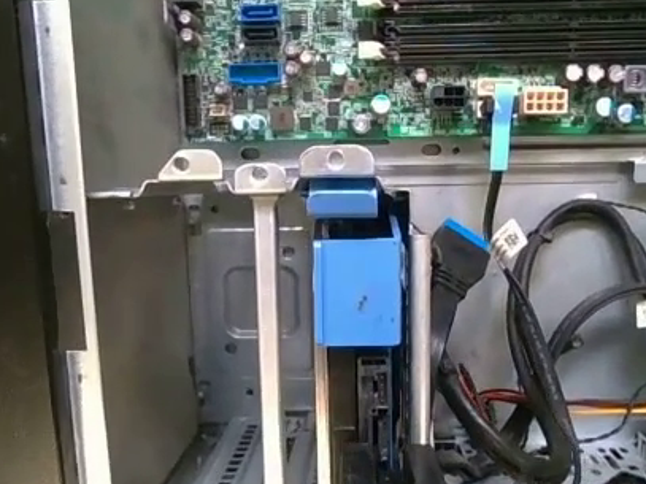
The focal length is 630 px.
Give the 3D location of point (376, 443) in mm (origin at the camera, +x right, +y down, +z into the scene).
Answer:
(14, 53, 160)

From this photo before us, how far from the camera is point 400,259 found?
0.497ft

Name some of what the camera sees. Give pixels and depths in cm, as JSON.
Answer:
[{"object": "disk", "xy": [357, 288], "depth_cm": 15.0}, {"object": "motherboard", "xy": [534, 0], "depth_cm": 27.1}]

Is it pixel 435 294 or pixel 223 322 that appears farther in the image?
pixel 223 322

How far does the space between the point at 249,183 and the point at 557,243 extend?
0.648 feet

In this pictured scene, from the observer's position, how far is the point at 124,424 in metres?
0.20

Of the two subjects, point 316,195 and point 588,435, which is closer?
point 316,195

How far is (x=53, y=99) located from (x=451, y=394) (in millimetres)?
148

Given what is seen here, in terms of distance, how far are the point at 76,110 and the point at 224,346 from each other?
0.19 metres

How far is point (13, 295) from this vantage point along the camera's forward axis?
140 millimetres

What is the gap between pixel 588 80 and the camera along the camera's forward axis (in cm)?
27.0

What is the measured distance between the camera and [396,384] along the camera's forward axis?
160 millimetres

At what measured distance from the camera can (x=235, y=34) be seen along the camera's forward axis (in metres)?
0.29

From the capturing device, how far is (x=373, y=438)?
0.526 feet

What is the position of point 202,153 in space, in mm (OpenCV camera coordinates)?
(-28, -21, 150)

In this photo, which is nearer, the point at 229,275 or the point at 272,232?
the point at 272,232

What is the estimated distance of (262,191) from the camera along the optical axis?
0.491ft

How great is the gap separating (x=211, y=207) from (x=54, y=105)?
6.56 inches
